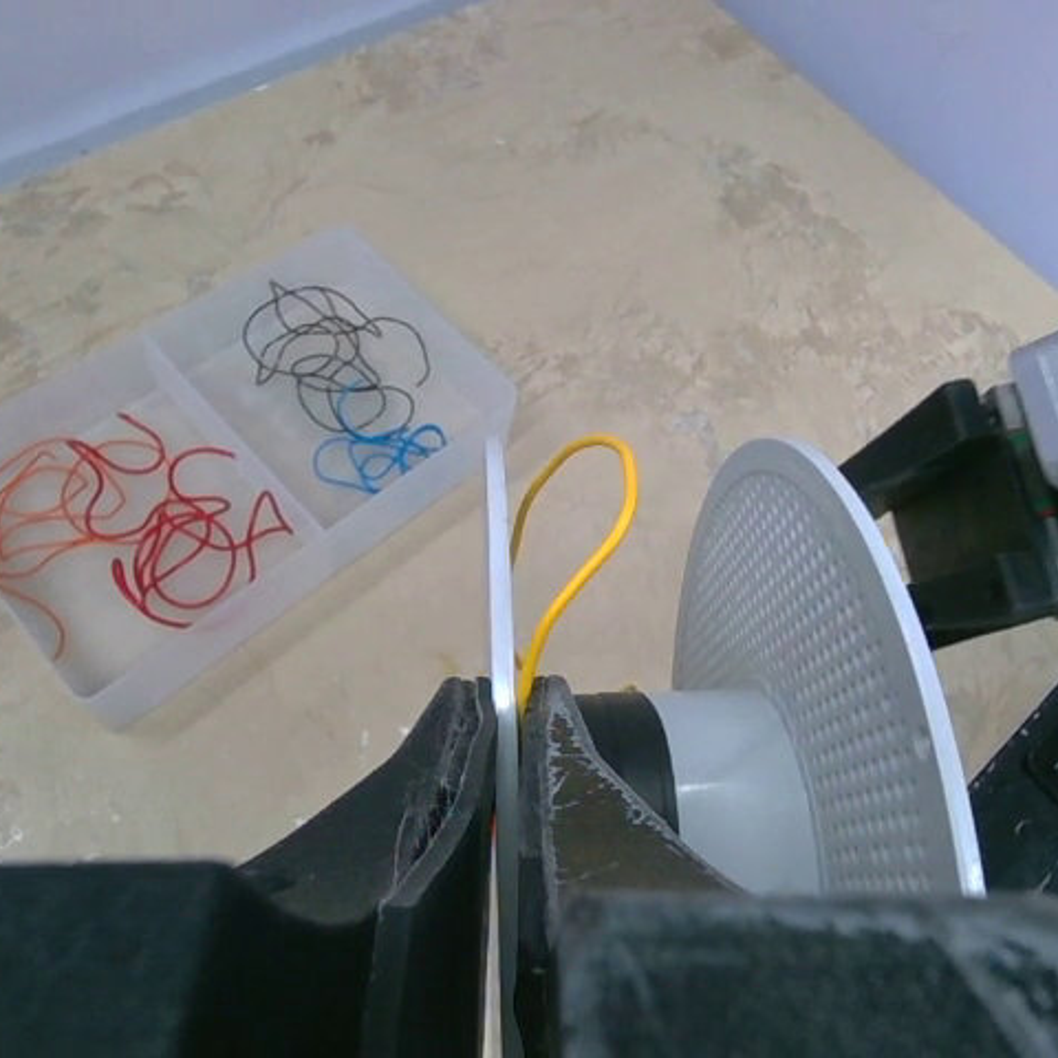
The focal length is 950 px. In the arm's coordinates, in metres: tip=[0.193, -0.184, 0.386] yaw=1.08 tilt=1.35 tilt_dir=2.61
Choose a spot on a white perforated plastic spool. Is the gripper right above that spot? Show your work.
White perforated plastic spool: at (799, 622)
Spot straight below the gripper: (424, 953)
Gap right in the image ≈ 0.056 m
Gap up in the image ≈ 0.024 m
Image right, in the arm's axes = (cos(yaw), sin(yaw)) = (cos(1.08), sin(1.08)) = (0.471, 0.882)
Image up, in the arm's axes = (-sin(yaw), cos(yaw)) = (-0.882, 0.471)
Move = gap right × image right + gap up × image up = 0.056 × (0.471, 0.882) + 0.024 × (-0.882, 0.471) = (0.005, 0.061) m
New position = tip + move = (0.193, -0.184) + (0.005, 0.061) = (0.198, -0.123) m
Length of the move = √(0.005² + 0.061²) = 0.061 m
Lined up (within 0.02 m)? 0.061 ≥ 0.02, so no
